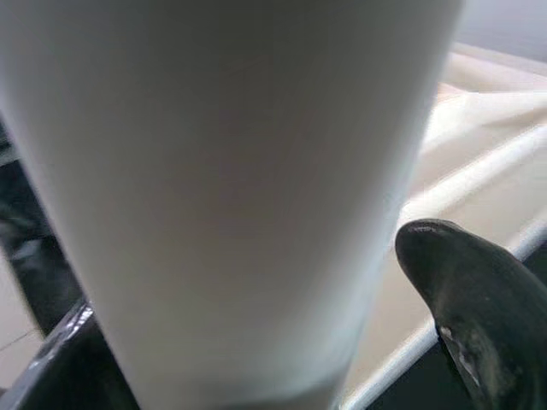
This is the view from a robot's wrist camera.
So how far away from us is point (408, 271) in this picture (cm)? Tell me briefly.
It's about 8.8cm away.
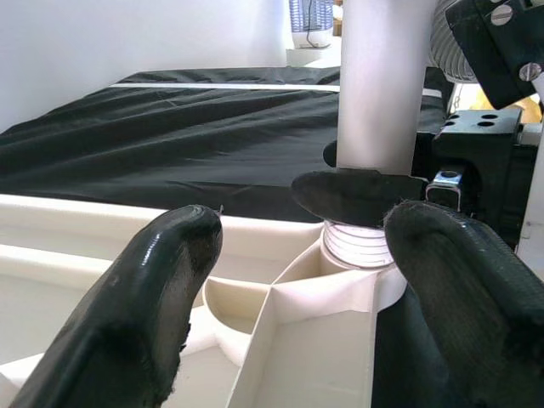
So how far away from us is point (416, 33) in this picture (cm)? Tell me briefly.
It's about 11.8cm away.
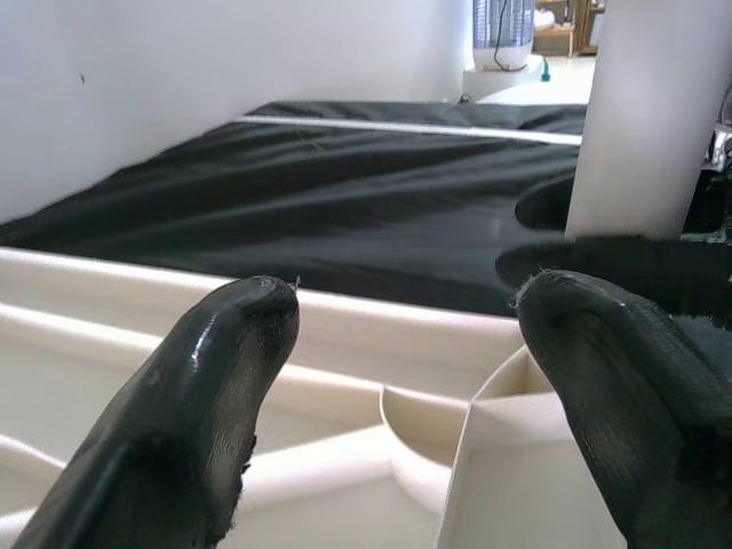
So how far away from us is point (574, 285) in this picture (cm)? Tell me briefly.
It's about 8.4cm away.
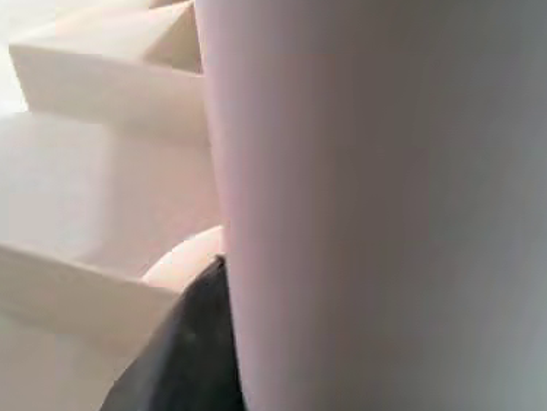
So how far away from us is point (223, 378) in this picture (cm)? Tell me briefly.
It's about 6.2cm away.
